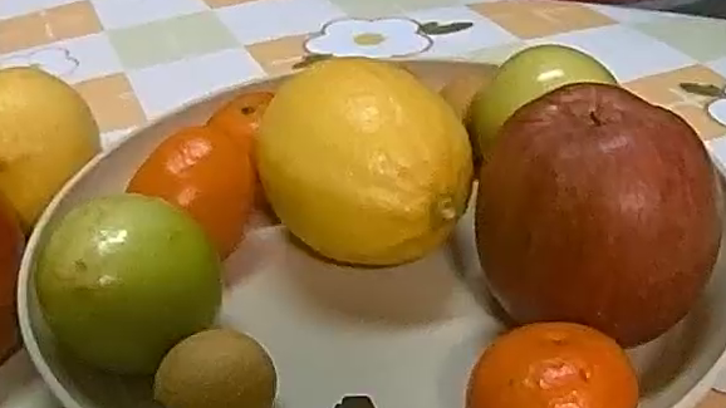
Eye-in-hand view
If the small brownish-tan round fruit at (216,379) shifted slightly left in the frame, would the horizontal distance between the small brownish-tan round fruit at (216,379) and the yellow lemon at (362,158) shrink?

No

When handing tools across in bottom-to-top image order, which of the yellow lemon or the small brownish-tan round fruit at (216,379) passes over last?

The yellow lemon

